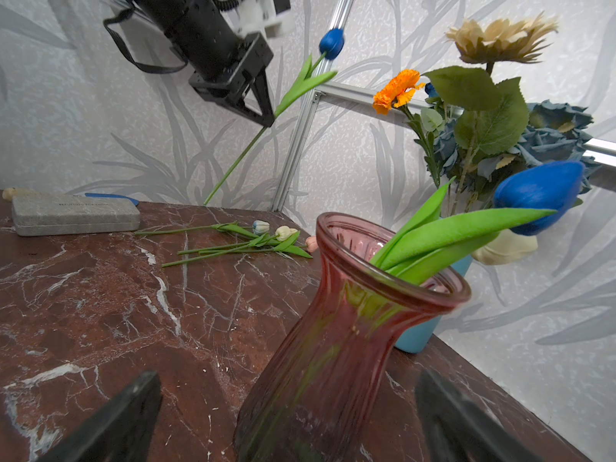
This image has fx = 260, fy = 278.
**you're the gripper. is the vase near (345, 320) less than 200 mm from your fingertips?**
Yes.

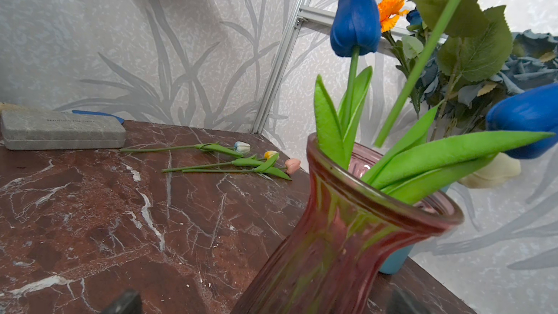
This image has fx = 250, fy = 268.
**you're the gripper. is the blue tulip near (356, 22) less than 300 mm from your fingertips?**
Yes.

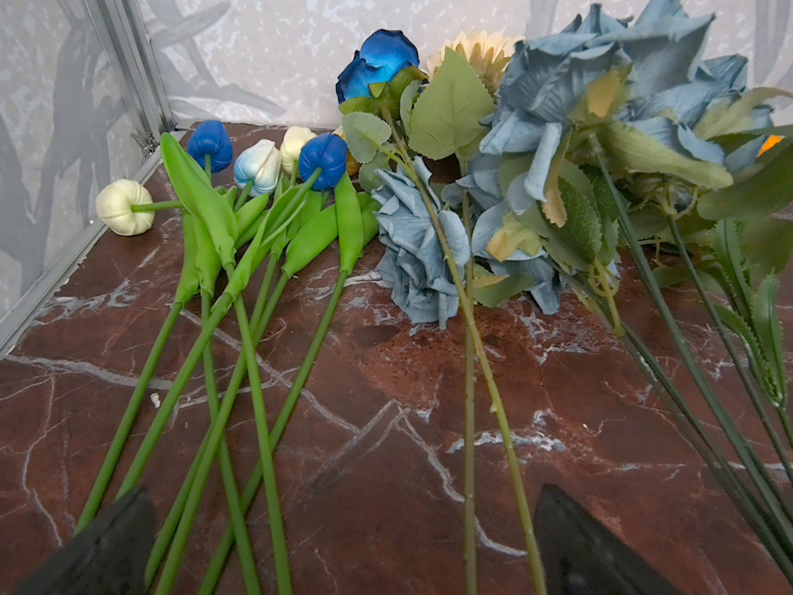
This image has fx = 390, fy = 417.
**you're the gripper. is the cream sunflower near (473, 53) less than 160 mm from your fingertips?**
No.

